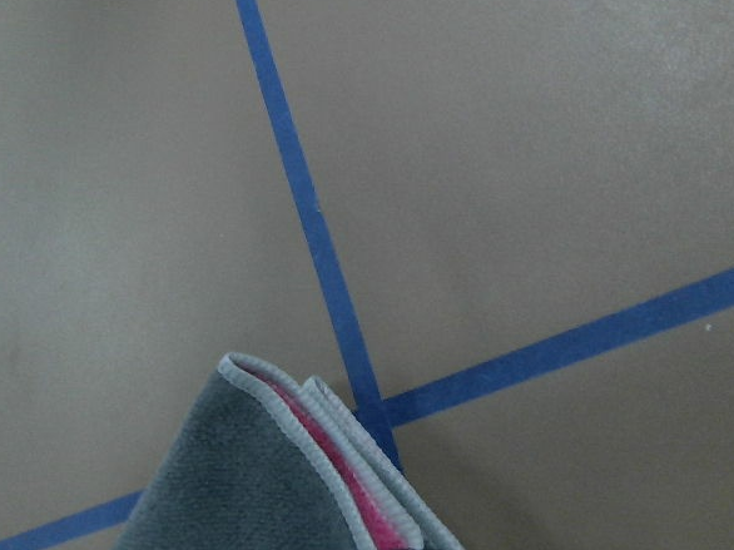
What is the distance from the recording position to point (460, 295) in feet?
0.655

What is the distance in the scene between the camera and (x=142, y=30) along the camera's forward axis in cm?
29.8

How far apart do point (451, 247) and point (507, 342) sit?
0.127 ft

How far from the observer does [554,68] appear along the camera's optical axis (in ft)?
0.661

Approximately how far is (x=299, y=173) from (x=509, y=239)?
0.301ft

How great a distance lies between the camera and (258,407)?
191 mm

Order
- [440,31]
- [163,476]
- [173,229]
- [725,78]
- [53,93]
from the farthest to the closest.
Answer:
1. [53,93]
2. [173,229]
3. [440,31]
4. [163,476]
5. [725,78]

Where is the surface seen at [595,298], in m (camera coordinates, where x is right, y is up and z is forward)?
(0.072, -0.007, 0.181)

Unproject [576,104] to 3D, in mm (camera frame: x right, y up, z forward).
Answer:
(71, 58, 196)

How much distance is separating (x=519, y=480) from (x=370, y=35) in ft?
0.585

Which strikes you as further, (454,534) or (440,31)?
(440,31)

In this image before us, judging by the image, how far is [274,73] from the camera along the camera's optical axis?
255mm

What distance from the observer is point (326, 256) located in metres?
0.225

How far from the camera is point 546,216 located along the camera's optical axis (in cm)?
19.2

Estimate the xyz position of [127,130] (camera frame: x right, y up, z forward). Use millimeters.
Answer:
(-120, 72, 288)

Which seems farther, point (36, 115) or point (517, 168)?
point (36, 115)

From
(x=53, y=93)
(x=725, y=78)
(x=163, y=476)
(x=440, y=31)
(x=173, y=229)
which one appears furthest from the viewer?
(x=53, y=93)

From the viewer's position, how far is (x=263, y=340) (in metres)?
0.229

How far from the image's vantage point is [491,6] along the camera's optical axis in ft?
0.711

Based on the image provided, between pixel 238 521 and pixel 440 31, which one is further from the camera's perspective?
pixel 440 31

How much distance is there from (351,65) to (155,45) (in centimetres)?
11.8

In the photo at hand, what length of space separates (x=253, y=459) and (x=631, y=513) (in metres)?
0.116

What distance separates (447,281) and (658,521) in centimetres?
9.5
